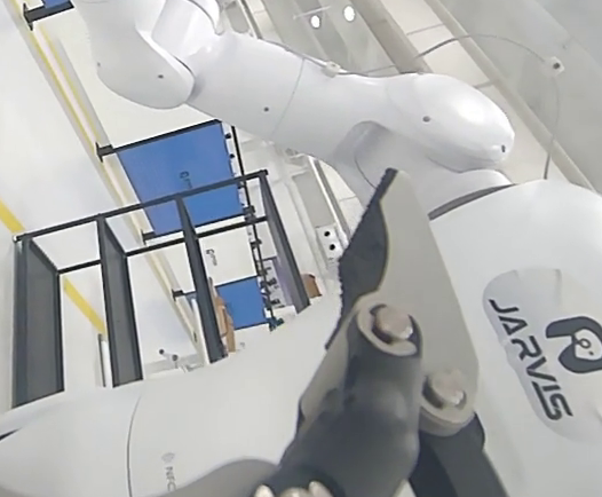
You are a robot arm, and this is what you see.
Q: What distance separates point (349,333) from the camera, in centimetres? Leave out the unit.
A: 9.5
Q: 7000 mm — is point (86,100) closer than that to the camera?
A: Yes.
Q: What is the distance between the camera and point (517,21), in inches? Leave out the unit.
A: 181.1
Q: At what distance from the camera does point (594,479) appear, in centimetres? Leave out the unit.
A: 36.0
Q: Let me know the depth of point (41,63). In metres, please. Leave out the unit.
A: 3.201
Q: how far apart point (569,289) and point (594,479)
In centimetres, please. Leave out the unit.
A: 10.4
